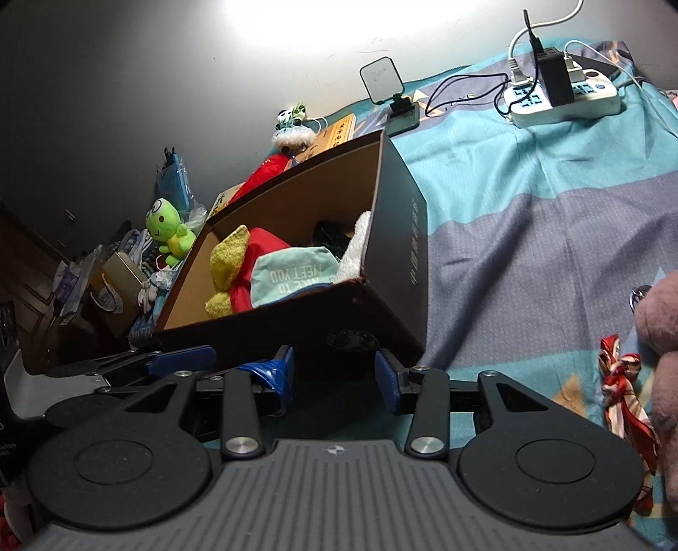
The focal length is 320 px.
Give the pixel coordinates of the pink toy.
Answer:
[657, 314]

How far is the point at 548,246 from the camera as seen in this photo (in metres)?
0.233

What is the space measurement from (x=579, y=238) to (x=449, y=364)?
6.29 inches

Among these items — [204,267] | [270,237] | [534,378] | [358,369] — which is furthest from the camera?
[204,267]

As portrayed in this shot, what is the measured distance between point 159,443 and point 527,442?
76 millimetres

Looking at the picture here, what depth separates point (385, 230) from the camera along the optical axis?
232mm

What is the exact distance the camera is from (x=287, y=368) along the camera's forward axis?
0.115 metres

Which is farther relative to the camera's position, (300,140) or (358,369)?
(300,140)

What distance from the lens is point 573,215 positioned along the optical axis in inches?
9.19

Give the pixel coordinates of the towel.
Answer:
[356,250]

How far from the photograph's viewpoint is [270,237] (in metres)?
0.385

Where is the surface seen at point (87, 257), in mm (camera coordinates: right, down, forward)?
(-1085, -85, 1046)

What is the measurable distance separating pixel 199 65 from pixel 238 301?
2.102 feet

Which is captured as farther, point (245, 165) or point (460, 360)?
point (245, 165)

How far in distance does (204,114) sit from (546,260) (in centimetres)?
84.2

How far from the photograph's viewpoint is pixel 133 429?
0.052 meters

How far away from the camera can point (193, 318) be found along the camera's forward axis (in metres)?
0.412

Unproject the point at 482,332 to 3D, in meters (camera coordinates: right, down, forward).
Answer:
(0.116, 0.045, 0.235)

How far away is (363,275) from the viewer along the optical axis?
0.193 m
